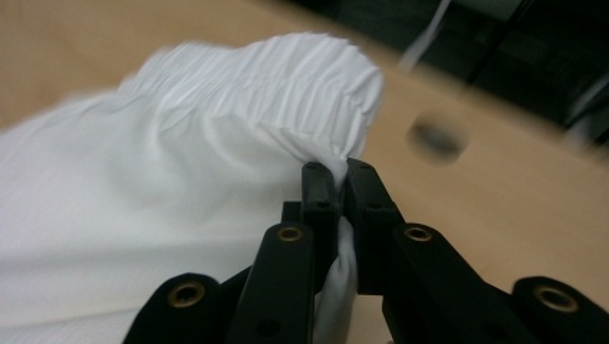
Tell me if point (39, 283) is nearer to the camera than 3.2 inches. Answer yes or no.
Answer:
No.
If I'm looking through this camera, how far away is the white garment near (180, 178) in inches? Roughly is fine. Tell me briefly.
Answer:
Somewhere near 7 inches.
What depth does the camera see point (427, 46) at in inches? Roughly is fine. Tell me briefly.
Answer:
Point (427, 46) sits about 58 inches away.
How far away does point (585, 23) sit from the point where this was shot in inches? Roughly is fine. Tell me briefly.
Answer:
It's roughly 33 inches from the lens.
